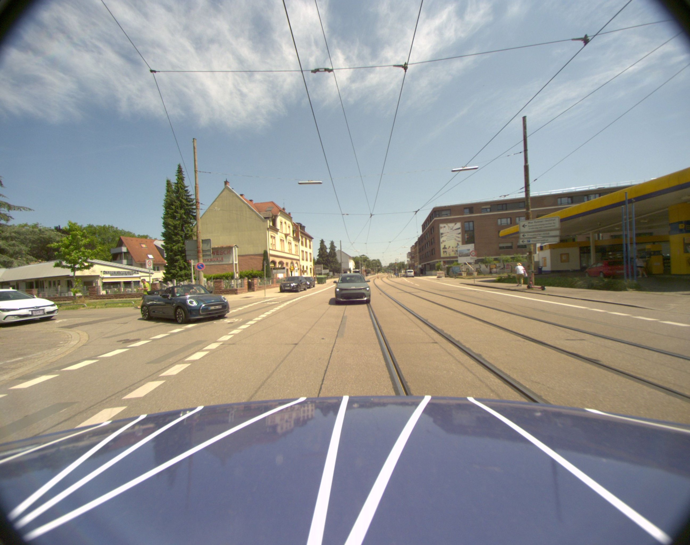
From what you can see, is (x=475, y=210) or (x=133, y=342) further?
(x=475, y=210)

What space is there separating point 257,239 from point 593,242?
42071 millimetres

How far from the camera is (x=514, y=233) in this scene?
2546cm

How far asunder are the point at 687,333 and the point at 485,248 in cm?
5961

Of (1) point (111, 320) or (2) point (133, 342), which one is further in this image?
(1) point (111, 320)

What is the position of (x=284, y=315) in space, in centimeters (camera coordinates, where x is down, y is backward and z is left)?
(172, -1029, 262)

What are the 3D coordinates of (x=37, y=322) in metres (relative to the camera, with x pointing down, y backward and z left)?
(2.10, -10.79, 13.76)

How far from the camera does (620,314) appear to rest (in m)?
7.54

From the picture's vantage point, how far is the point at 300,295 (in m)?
20.8

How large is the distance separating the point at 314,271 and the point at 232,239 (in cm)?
2887

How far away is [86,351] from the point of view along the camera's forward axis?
6.10m

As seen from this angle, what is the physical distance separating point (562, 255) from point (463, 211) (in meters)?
34.1

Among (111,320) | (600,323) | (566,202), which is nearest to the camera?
(600,323)

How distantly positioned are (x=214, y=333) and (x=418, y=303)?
8.71 m

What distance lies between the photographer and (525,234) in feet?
51.0

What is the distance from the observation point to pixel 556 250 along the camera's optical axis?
93.5 ft

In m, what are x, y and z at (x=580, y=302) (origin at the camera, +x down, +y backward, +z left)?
(1.15, -10.37, -10.03)

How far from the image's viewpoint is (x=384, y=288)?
2227 cm

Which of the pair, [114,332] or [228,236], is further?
[228,236]

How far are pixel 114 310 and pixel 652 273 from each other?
36.8 meters

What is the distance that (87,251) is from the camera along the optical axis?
61.8 ft

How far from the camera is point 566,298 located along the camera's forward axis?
11515mm

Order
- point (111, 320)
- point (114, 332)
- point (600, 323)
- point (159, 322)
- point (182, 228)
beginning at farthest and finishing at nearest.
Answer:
point (182, 228) > point (111, 320) > point (159, 322) > point (114, 332) > point (600, 323)
